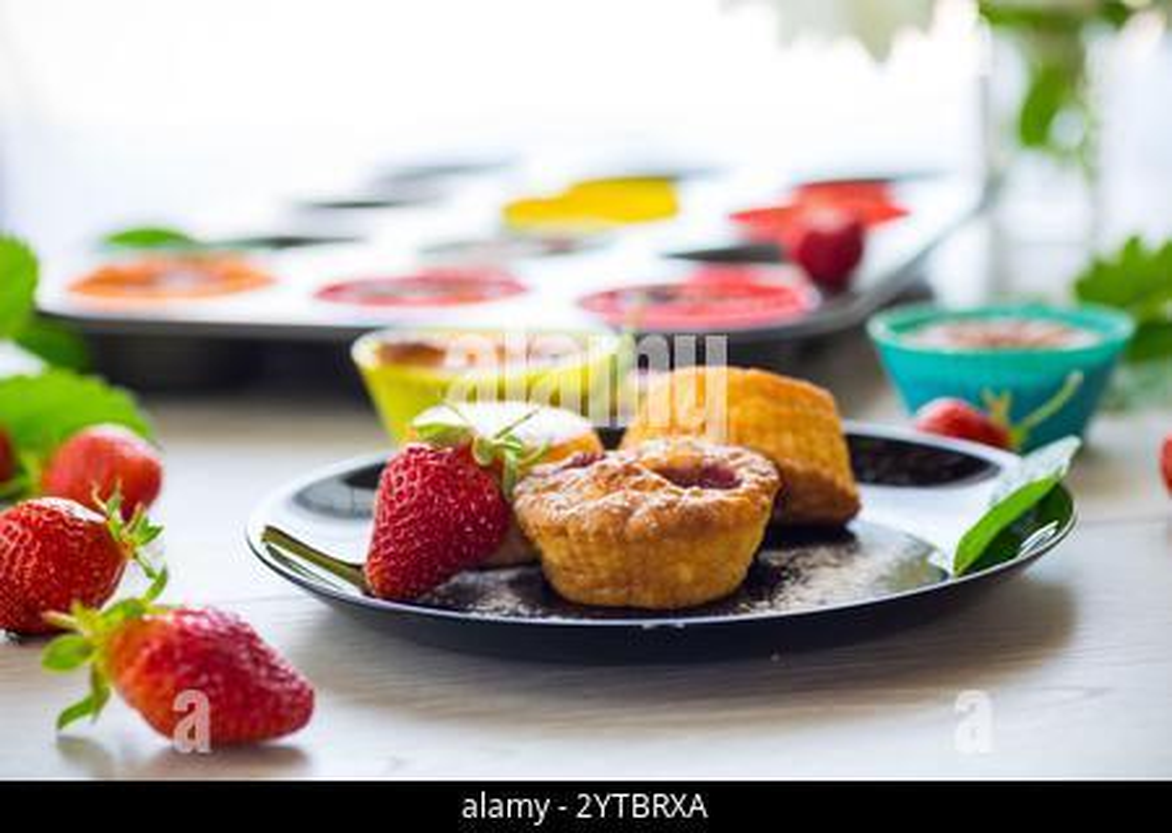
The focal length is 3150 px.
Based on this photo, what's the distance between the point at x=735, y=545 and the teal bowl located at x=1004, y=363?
Approximately 20.0 centimeters.
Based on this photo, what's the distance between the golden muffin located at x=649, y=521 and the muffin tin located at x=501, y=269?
Approximately 38.1 centimeters.
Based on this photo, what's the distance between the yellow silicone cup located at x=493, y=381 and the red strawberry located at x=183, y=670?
Approximately 24.8 centimeters.
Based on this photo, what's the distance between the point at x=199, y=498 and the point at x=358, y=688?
Approximately 19.2 centimeters.
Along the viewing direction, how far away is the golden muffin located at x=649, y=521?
Approximately 71.8 centimeters.
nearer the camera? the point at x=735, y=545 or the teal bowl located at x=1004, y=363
The point at x=735, y=545.
